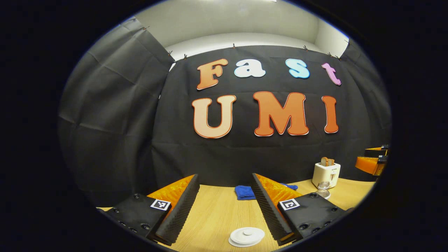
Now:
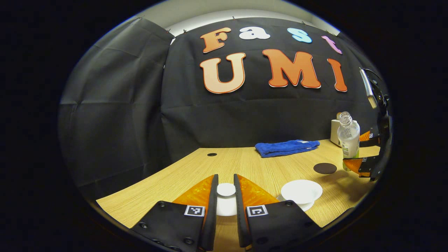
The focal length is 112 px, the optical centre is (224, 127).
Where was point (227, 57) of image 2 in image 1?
[218, 99]
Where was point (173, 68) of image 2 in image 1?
[167, 102]
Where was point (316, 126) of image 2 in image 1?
[299, 169]
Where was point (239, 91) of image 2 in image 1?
[225, 138]
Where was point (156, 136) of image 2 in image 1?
[146, 166]
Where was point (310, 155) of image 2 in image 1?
hidden
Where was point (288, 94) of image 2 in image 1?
[272, 143]
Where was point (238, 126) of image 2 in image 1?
[221, 168]
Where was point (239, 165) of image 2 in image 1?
[215, 204]
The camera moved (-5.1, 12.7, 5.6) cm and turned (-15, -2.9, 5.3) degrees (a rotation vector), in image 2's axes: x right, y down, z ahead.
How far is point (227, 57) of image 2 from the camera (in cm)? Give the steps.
Same point in image 1: (218, 99)
Lens distortion: too large to triangulate
Depth ≈ 61.2 cm
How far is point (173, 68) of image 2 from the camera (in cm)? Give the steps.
Same point in image 1: (167, 102)
Lens distortion: too large to triangulate
Depth ≈ 68.0 cm
